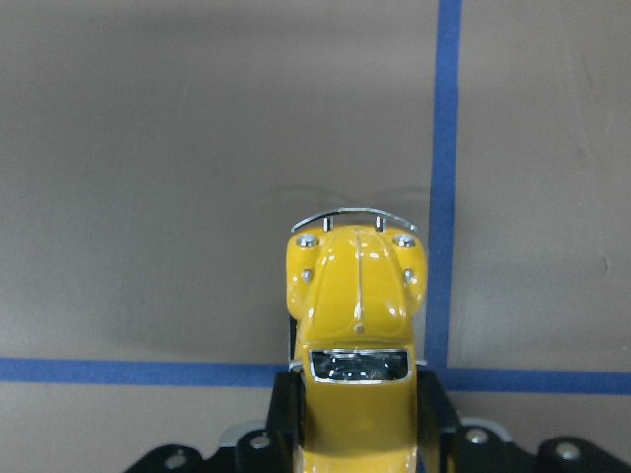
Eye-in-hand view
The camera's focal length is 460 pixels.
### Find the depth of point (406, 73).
Approximately 0.194m.

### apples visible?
No.

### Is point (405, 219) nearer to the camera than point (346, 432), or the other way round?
Point (346, 432) is nearer the lens.

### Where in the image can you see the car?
(357, 295)

